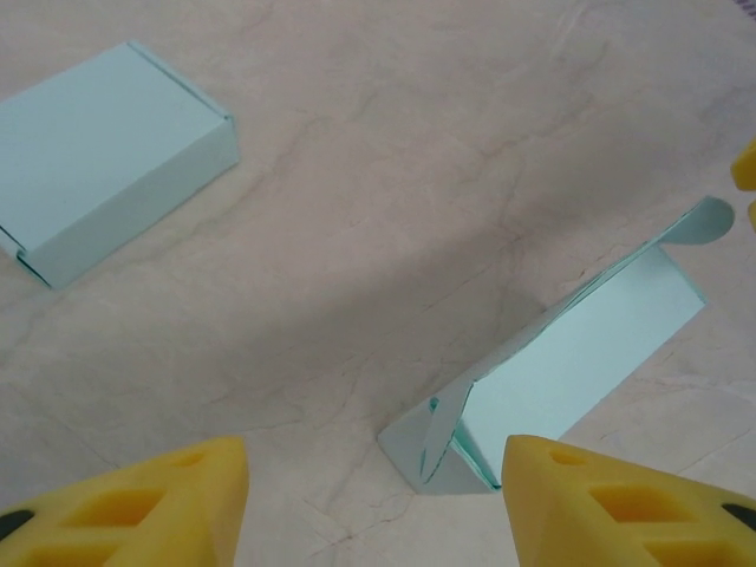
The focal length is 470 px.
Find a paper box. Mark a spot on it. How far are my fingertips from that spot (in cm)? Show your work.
Where the fingertips would meet: at (375, 460), depth ≈ 9.3 cm
Paper box: at (579, 356), depth ≈ 19.9 cm
Forward = object depth - fingertip depth = 19.9 - 9.3 = 10.6 cm
Right of the fingertips ≈ 8.9 cm
Down from the fingertips ≈ -0.5 cm
Straight-line distance = √(forward² + right² + down²) = √(10.6² + 8.9² + (-0.5)²) = 13.8 cm
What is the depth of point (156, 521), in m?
0.06
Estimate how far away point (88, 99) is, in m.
0.29
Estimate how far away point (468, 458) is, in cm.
17.6
